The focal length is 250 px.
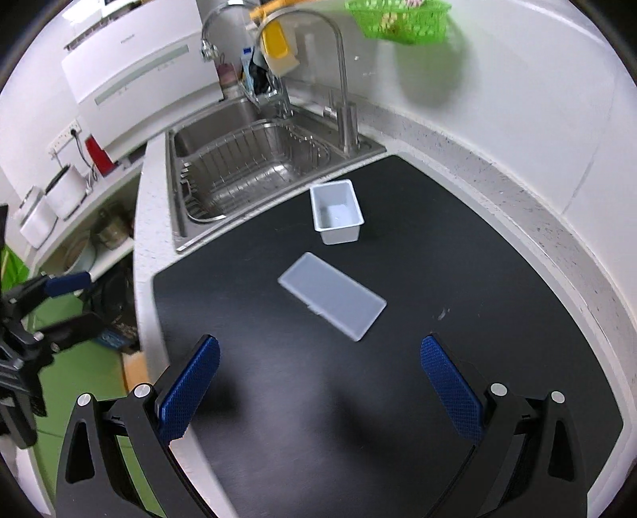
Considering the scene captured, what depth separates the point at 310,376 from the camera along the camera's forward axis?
0.21 meters

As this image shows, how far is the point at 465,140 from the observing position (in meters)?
0.30

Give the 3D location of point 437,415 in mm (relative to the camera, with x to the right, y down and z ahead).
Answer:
(108, 134, 177)

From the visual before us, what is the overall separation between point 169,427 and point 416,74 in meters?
0.49

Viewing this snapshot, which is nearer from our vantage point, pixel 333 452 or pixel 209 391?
pixel 333 452

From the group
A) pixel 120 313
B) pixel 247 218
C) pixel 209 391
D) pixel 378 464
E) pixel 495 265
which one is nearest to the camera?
pixel 378 464

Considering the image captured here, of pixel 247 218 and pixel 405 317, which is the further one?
pixel 247 218

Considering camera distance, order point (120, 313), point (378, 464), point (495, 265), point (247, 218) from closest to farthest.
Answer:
1. point (378, 464)
2. point (495, 265)
3. point (247, 218)
4. point (120, 313)

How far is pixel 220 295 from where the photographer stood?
10.86 inches

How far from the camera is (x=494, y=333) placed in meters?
0.21

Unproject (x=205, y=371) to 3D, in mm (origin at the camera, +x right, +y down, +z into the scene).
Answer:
(-50, 44, 93)

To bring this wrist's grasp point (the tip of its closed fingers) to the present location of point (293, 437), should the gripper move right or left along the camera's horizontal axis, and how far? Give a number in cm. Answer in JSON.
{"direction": "left", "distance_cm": 2.5}

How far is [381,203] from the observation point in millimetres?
324

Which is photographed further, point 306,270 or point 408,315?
point 306,270

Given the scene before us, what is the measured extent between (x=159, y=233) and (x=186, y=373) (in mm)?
380

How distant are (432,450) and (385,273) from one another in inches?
7.61

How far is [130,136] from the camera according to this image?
0.65 m

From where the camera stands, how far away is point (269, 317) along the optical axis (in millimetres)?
253

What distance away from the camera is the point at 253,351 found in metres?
0.23

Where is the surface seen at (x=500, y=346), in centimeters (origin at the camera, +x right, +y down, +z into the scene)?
(19.2, 8.1, 19.8)

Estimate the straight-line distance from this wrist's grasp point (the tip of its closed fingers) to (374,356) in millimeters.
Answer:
111

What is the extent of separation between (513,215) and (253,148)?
62.1 cm

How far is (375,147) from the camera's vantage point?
401 millimetres

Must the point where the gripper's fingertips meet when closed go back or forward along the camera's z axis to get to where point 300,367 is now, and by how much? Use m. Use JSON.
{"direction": "forward", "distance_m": 0.092}

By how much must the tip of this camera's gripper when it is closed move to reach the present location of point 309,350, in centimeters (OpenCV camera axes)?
(-1.1, 4.2, 10.0)

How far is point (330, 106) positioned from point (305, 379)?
44.7 cm

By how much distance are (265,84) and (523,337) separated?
0.96 metres
